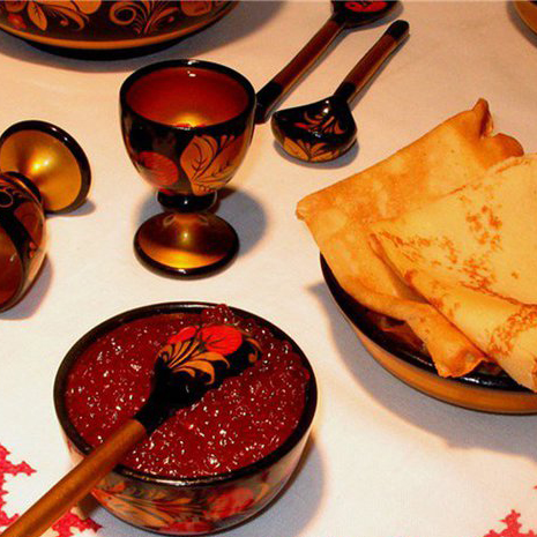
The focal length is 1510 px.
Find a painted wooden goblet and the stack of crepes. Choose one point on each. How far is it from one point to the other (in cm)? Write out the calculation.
Painted wooden goblet: at (187, 157), depth ≈ 66.7 cm
Stack of crepes: at (494, 259), depth ≈ 63.0 cm
Difference in the image plane ≈ 13.9 cm
Depth difference = 66.7 − 63.0 = 3.7 cm
Distance = √(difference in the image plane² + depth difference²) = √(13.9² + 3.7²) = 14.4 cm
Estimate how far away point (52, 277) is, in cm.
70.7
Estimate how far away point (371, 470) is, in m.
0.627
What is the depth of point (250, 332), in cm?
61.0
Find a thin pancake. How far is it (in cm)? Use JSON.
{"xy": [394, 201], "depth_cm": 67.2}
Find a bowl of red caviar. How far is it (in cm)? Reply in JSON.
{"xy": [198, 435], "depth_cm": 56.9}
